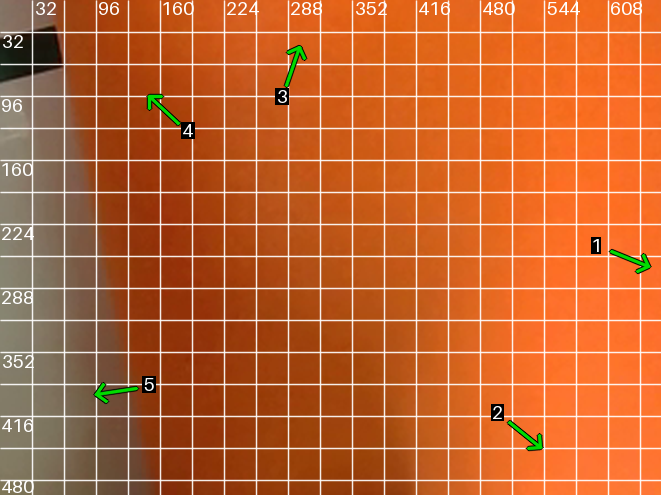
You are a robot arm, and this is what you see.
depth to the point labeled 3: 8.4 centimetres
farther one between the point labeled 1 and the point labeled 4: the point labeled 1
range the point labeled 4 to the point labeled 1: 7.6 centimetres
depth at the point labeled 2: 11.4 centimetres
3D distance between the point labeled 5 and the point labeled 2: 5.7 centimetres
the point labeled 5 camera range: 9.0 centimetres
